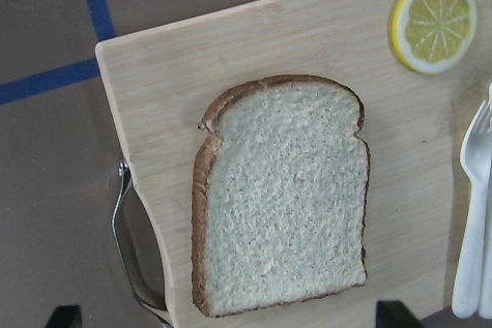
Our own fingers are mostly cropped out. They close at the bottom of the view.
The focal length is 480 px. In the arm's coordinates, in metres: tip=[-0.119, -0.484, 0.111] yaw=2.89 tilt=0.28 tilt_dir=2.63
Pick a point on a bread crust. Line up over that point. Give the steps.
Bread crust: pixel (206, 155)
Going straight down, the gripper lands at: (158, 215)
Error right in the image ≈ 0.025 m
Error up in the image ≈ 0.033 m
Image right, in the arm's axes = (cos(yaw), sin(yaw)) = (cos(2.89), sin(2.89)) = (-0.969, 0.249)
Image up, in the arm's axes = (-sin(yaw), cos(yaw)) = (-0.249, -0.969)
Move = error right × image right + error up × image up = 0.025 × (-0.969, 0.249) + 0.033 × (-0.249, -0.969) = (-0.032, -0.026) m
Goal = tip + move = (-0.119, -0.484) + (-0.032, -0.026) = (-0.151, -0.510) m
Distance to move = √((-0.032)² + (-0.026)²) = 0.041 m
Lined up already (within 0.02 m)? 0.041 ≥ 0.02, so no
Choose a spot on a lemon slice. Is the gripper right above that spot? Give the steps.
Lemon slice: pixel (434, 16)
Going straight down, the gripper lands at: (158, 215)
Error right in the image ≈ 0.169 m
Error up in the image ≈ 0.109 m
Image right, in the arm's axes = (cos(yaw), sin(yaw)) = (cos(2.89), sin(2.89)) = (-0.969, 0.249)
Image up, in the arm's axes = (-sin(yaw), cos(yaw)) = (-0.249, -0.969)
Move = error right × image right + error up × image up = 0.169 × (-0.969, 0.249) + 0.109 × (-0.249, -0.969) = (-0.191, -0.064) m
Goal = tip + move = (-0.119, -0.484) + (-0.191, -0.064) = (-0.310, -0.548) m
Distance to move = √((-0.191)² + (-0.064)²) = 0.201 m
Lined up (within 0.02 m)? 0.201 ≥ 0.02, so no
